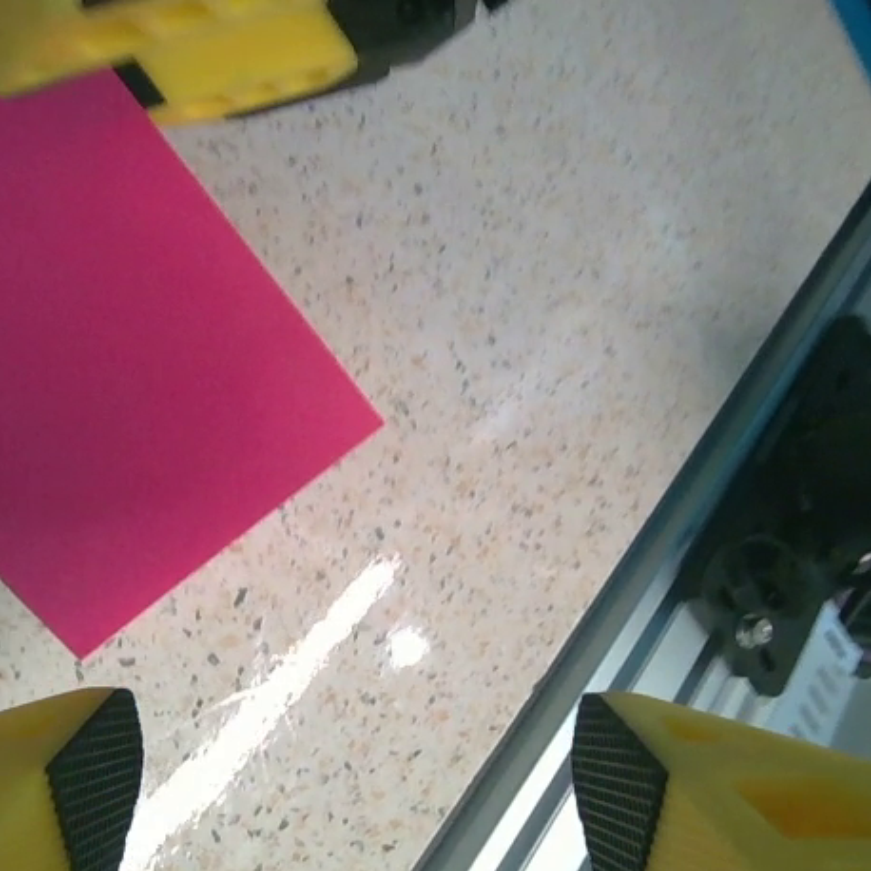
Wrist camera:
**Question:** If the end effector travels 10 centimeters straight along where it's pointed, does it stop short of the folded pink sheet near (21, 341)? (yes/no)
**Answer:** No.

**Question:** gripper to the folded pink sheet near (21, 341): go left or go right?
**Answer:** Left.

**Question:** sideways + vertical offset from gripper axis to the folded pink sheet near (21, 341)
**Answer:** 6.5 centimeters left, 2.8 centimeters up.

